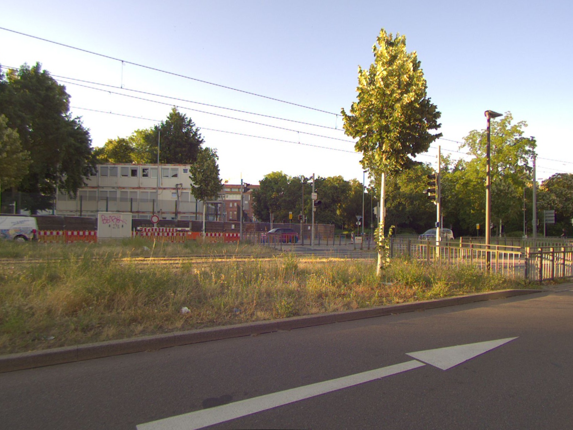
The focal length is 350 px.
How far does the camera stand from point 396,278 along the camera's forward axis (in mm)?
8163

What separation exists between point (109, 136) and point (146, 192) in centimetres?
2922

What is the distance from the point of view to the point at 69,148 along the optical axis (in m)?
31.7

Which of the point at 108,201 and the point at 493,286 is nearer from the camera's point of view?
the point at 493,286

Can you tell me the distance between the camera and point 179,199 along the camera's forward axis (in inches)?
1662

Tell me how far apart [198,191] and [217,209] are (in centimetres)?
2710

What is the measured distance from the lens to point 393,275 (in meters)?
8.78

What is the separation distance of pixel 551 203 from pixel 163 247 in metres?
71.3

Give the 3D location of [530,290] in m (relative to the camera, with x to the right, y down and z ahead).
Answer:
(5.42, 1.60, 8.10)

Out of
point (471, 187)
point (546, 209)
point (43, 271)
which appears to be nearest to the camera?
point (43, 271)

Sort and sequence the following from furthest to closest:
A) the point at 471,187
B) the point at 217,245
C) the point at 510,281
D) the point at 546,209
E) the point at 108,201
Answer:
the point at 546,209
the point at 471,187
the point at 108,201
the point at 217,245
the point at 510,281

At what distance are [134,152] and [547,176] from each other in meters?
77.4

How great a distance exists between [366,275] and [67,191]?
122ft

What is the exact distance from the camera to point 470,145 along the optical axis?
73178mm

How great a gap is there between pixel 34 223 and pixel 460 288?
1026 inches

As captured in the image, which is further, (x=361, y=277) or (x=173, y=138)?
(x=173, y=138)

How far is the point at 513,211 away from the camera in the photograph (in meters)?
58.7

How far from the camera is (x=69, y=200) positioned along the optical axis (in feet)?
135

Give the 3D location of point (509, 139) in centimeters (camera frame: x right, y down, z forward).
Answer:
(3935, -1291, 6460)

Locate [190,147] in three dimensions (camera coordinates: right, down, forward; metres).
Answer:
(-14.44, -9.63, 52.08)

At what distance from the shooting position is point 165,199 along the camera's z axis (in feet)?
138

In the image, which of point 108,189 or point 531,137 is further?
point 531,137

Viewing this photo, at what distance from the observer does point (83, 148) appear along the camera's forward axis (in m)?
33.2
